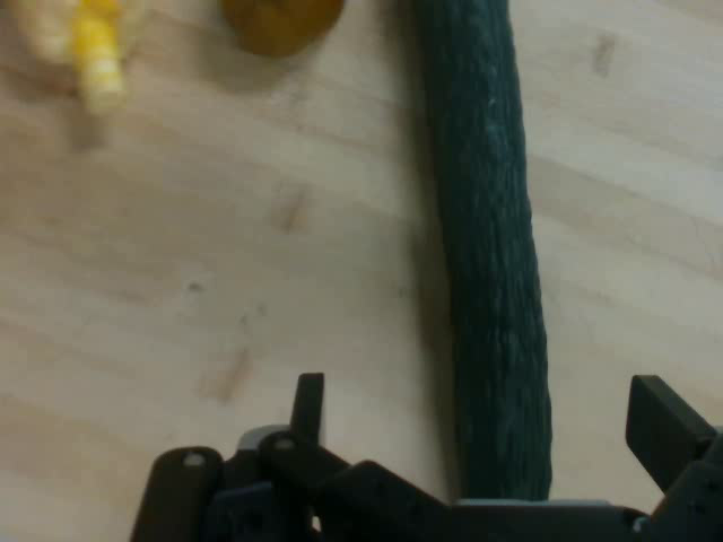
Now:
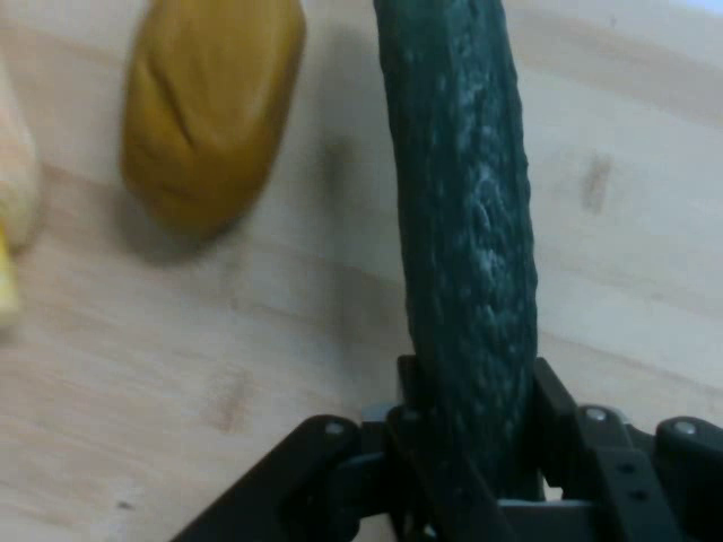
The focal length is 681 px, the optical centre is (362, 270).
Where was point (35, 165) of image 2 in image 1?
out of view
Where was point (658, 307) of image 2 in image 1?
[654, 154]
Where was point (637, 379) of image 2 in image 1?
[637, 211]
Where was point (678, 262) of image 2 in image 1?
[671, 120]
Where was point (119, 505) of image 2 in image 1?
[191, 286]
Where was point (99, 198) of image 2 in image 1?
[187, 34]
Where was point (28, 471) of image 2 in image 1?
[113, 252]
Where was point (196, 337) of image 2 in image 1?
[264, 152]
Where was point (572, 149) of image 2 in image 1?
[585, 25]
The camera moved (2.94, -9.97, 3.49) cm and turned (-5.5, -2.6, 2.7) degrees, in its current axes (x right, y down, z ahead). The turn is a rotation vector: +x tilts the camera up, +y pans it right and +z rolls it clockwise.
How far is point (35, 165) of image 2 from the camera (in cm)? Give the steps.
Same point in image 1: out of view, so can't triangulate
Depth by eye ≈ 24.2 cm
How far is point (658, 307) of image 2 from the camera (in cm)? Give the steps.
Same point in image 1: (654, 154)
Lens distortion: small
Without the rotation = (654, 154) rotated by (5.5, 2.6, -2.7) degrees = (691, 67)
Shift in y = 67 − 307 = -240 px
Pixels from centre = 67 − 270 = -203 px
Depth = (focal length × move down − pixels from centre × move ahead) ÷ shift = (681 × (-9.97) − (-203) × 3.49) ÷ (-240) = (-6789.57 − (-708.47)) ÷ (-240) = -6081.1 ÷ (-240) = 25.3 cm
